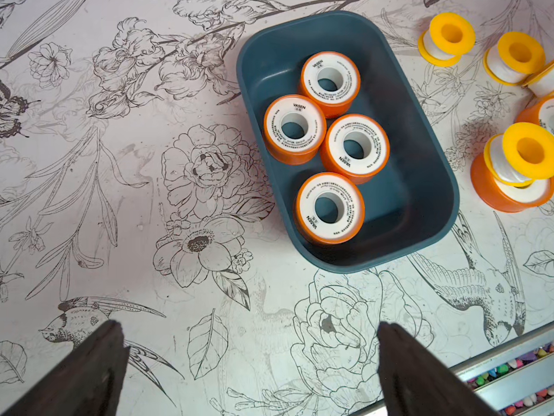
Query: Which side border of the image, left or right, has more space between it and the orange spool @ (493, 192)?
(A) left (B) right
Result: A
Query: Scanning the camera image from right to left, does the orange spool @ (493, 192) show up earlier than the gripper?
(A) yes (B) no
Result: A
Query: If a vertical line through the gripper splits the frame and I delete the piece lacking the yellow spool @ (450, 40), is it the left or right piece that gets deleted?
(A) left (B) right
Result: A
